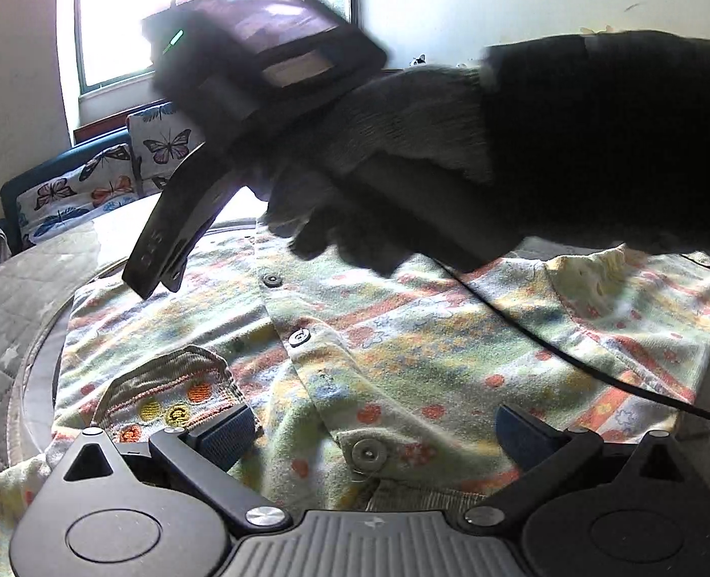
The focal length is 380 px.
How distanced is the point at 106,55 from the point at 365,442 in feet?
9.03

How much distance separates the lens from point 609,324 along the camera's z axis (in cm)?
18.8

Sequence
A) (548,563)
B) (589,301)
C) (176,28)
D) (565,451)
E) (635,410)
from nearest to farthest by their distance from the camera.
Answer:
(548,563)
(565,451)
(176,28)
(635,410)
(589,301)

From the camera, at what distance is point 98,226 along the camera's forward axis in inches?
15.83

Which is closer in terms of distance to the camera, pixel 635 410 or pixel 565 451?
pixel 565 451

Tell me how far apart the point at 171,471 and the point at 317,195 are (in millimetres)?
110

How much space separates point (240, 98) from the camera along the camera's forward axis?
0.375 feet

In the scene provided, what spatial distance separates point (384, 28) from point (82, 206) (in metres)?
2.22

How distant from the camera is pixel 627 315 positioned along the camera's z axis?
19.6 centimetres

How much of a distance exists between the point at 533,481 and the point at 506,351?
0.389 feet

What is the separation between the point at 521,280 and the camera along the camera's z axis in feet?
0.72

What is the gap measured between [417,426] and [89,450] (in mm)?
110

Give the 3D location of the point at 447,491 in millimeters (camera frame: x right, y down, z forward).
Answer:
(31, 69, 112)

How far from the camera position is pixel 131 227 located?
0.37 m

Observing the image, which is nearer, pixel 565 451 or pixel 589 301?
pixel 565 451

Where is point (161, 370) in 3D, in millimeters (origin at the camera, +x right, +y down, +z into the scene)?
(-104, 42, 178)

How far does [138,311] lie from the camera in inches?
9.26

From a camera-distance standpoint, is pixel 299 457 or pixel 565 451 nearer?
pixel 565 451

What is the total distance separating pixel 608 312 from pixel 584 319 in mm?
29

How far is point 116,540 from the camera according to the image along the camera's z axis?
0.04 metres

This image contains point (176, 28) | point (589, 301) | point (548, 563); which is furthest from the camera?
point (589, 301)

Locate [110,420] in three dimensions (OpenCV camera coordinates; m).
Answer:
(-0.124, 0.063, 0.151)

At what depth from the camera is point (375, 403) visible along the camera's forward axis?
0.14 metres
